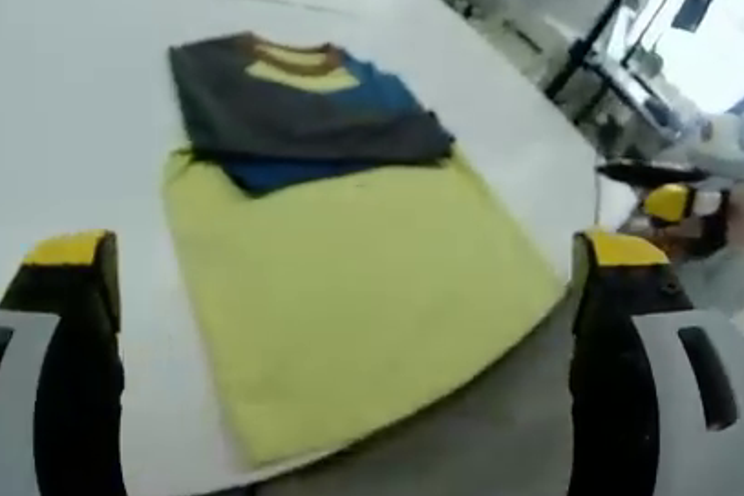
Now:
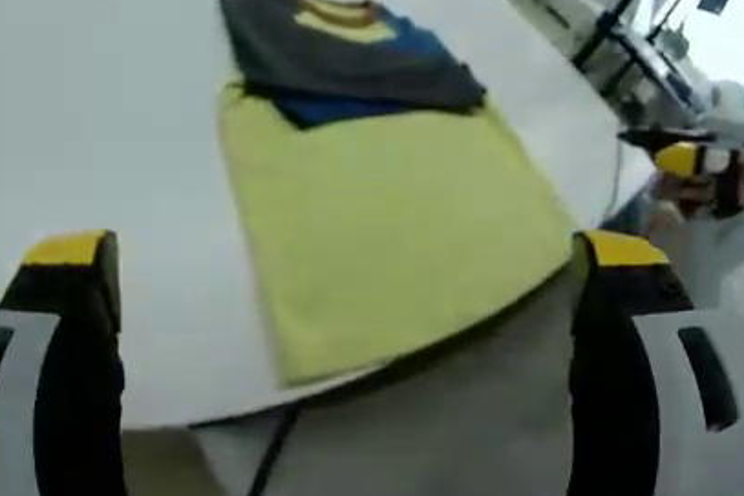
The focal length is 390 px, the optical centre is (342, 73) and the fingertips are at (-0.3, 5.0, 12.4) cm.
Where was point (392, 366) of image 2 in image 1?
[358, 441]
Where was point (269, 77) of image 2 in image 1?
[217, 142]
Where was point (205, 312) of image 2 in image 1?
[155, 396]
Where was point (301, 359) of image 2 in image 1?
[258, 442]
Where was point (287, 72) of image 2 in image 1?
[238, 134]
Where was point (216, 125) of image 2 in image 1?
[162, 197]
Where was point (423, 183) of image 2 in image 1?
[387, 250]
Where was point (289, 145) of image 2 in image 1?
[241, 216]
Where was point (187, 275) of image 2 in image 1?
[135, 359]
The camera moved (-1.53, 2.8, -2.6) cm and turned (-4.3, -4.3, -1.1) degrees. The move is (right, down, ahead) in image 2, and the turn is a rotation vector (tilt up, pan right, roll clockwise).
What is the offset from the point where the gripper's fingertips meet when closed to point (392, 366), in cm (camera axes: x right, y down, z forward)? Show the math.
Same point in image 1: (358, 441)
Lens distortion: too large to triangulate
Estimated depth ≈ 21.8 cm
Right of the camera ≈ 3.5 cm
Down from the camera ≈ 21.0 cm
Offset = (right, down, depth) - fingertips = (3.5, 21.0, 21.8) - (-0.3, 5.0, 12.4) = (3.8, 16.0, 9.4) cm
Would closing now pinch that exact spot? no
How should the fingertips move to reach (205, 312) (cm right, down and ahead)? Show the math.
Same point in image 1: (155, 396)
Lens distortion: too large to triangulate
Estimated depth ≈ 18.7 cm
Right of the camera ≈ -8.1 cm
Down from the camera ≈ 14.0 cm
Offset = (right, down, depth) - fingertips = (-8.1, 14.0, 18.7) - (-0.3, 5.0, 12.4) = (-7.8, 9.0, 6.3) cm
Would closing now pinch that exact spot? no
